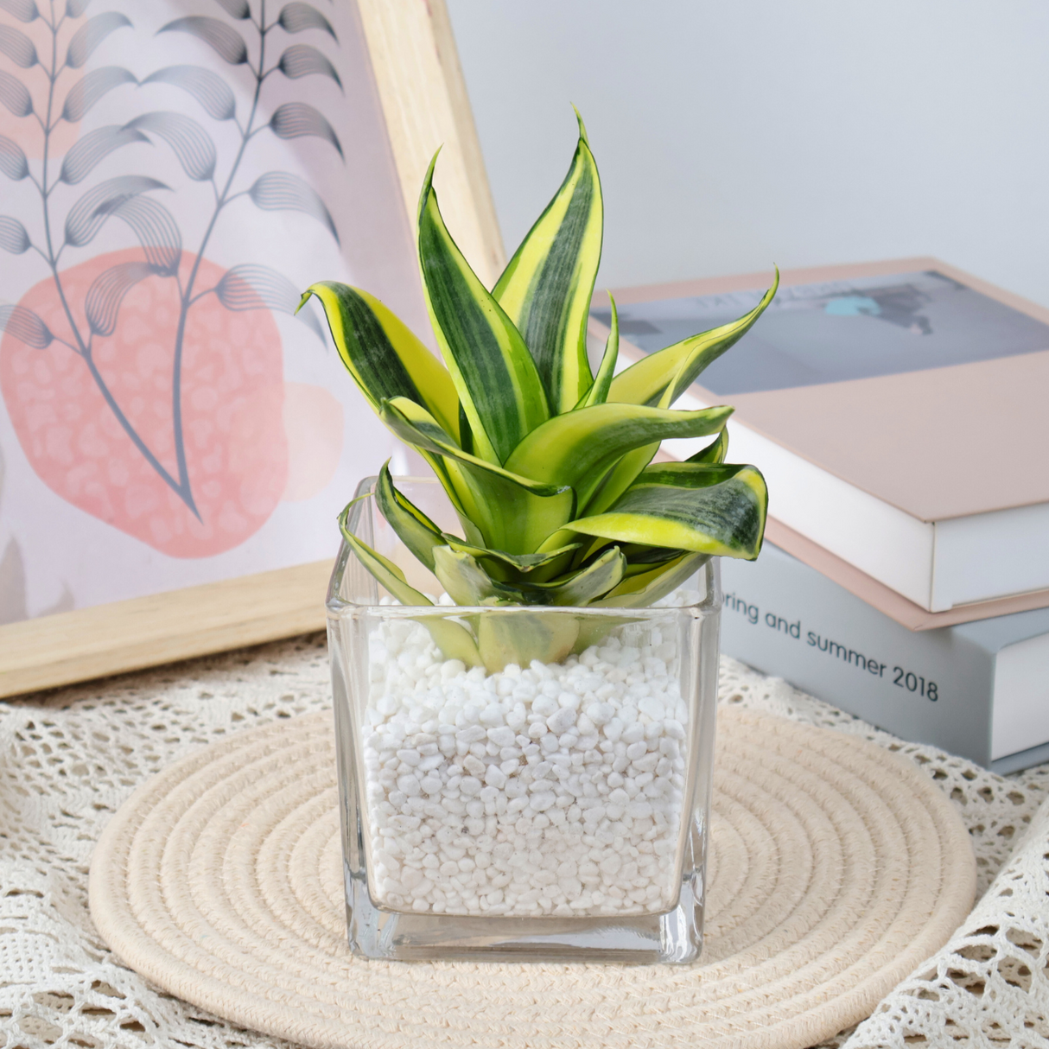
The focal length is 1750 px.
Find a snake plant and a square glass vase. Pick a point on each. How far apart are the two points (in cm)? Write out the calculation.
Snake plant: at (542, 430), depth ≈ 44.9 cm
Square glass vase: at (520, 764), depth ≈ 46.6 cm
Offset across the image ≈ 8.8 cm
Depth offset = 46.6 − 44.9 = 1.7 cm
Total distance = √(offset across the image² + depth offset²) = √(8.8² + 1.7²) = 9.0 cm
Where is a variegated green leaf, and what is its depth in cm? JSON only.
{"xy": [477, 341], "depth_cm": 45.7}
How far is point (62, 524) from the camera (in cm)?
64.5
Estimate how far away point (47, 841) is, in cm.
55.1
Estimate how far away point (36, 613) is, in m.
0.64
